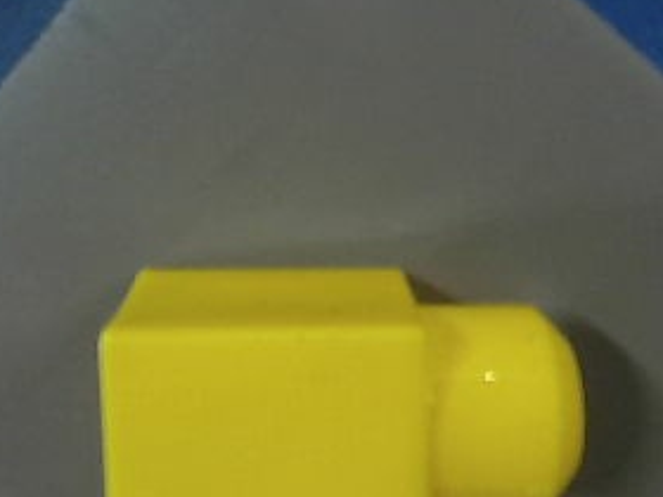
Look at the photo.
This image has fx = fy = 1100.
As for the surface at <586, 136> and the surface at <287, 410>, the farther away is the surface at <586, 136>.
The range from the camera to the surface at <562, 86> is 6 inches.
The depth at the surface at <230, 183> is 6 inches.
The camera sees the surface at <470, 344> at a depth of 5 inches.
Between the surface at <562, 86> and the surface at <48, 263>, the distance is 3 inches.
The camera sees the surface at <48, 263> at a depth of 6 inches.
